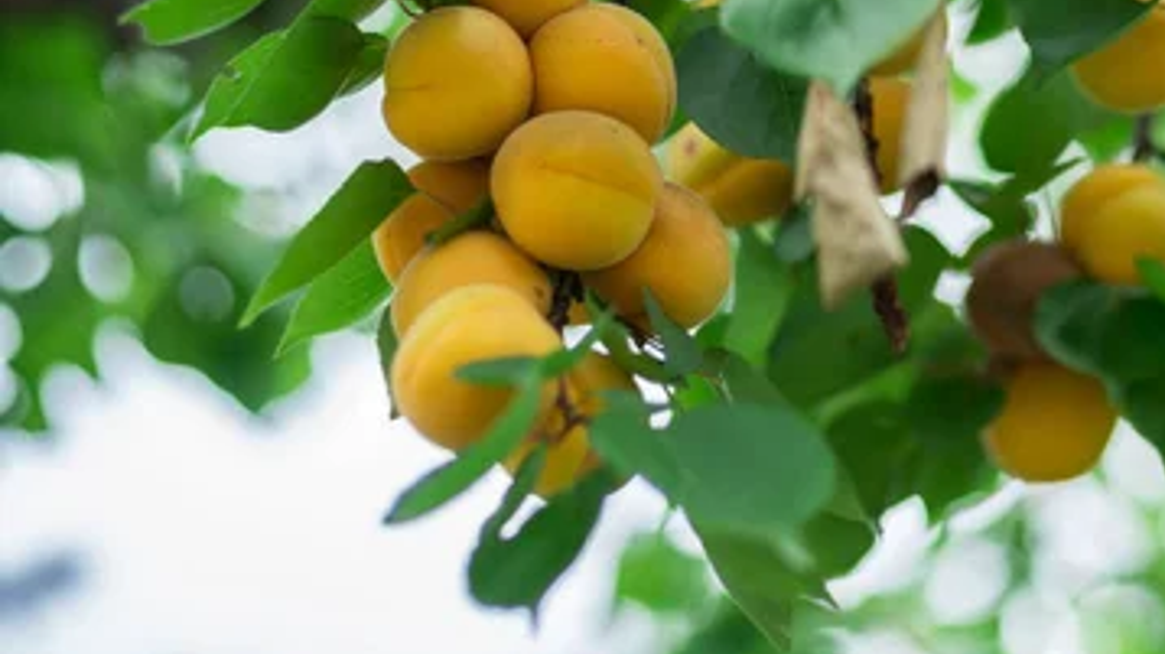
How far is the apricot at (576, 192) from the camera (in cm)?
132.9
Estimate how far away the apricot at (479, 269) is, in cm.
132.7
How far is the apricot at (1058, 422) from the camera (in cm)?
153.6
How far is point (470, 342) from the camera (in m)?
1.280
